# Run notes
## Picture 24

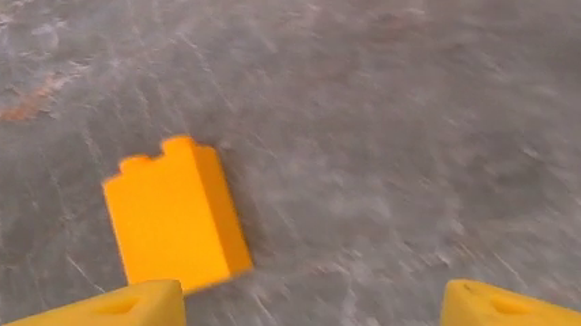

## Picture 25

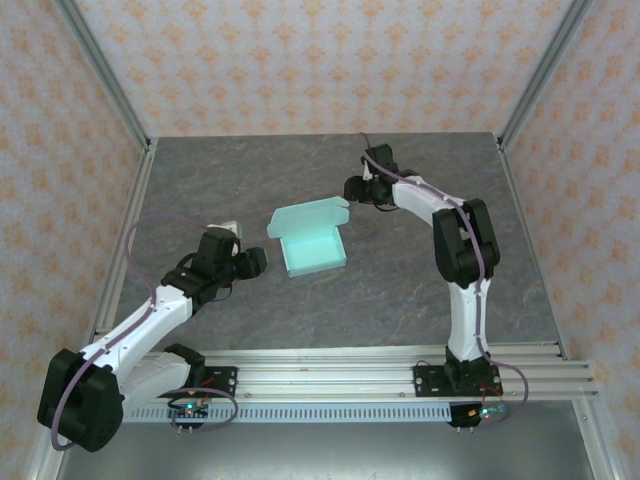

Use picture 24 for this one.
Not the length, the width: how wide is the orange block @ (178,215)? Roughly 35 millimeters
